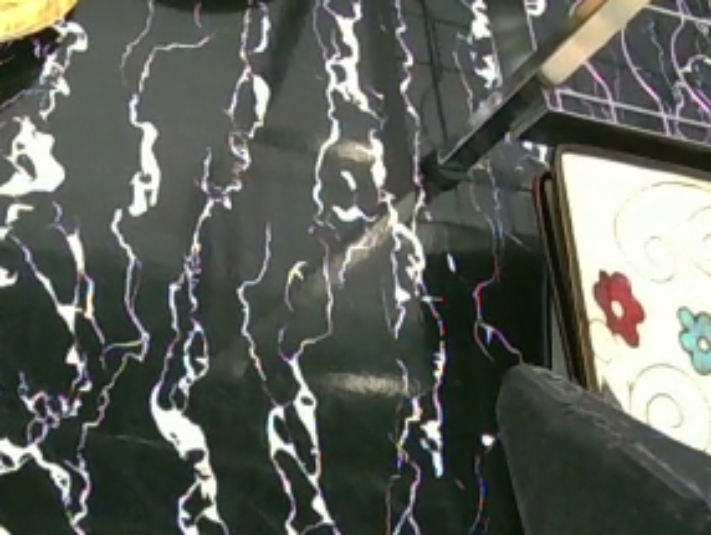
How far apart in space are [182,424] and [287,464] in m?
0.051

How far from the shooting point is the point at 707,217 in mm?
539

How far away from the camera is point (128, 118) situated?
1.532 feet

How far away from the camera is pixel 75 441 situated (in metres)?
0.390

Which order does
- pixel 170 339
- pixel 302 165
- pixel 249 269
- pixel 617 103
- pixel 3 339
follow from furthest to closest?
pixel 617 103, pixel 302 165, pixel 249 269, pixel 170 339, pixel 3 339

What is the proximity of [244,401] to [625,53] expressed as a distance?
1.251ft

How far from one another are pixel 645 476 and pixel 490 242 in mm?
438

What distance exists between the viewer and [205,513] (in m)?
0.404

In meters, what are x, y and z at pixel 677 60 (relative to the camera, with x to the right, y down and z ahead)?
(0.217, -0.140, 0.687)

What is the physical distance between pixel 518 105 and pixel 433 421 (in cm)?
16.2

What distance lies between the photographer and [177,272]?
1.460ft

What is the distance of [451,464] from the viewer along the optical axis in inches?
18.52

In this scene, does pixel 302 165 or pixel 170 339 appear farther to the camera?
pixel 302 165

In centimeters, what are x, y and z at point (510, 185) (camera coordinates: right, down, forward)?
(8.7, -4.7, 56.5)

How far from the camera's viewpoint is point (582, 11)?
448 mm

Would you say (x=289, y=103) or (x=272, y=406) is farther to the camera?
(x=289, y=103)

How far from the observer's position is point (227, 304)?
45.0 centimetres

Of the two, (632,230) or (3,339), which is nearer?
(3,339)

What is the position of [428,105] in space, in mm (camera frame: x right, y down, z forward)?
(41, -92, 563)

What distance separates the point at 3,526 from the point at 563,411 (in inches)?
11.69

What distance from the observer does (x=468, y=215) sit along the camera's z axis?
0.542 m

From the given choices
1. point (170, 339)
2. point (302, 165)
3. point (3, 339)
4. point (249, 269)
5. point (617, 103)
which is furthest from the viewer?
point (617, 103)

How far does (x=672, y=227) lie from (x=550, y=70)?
11.3cm
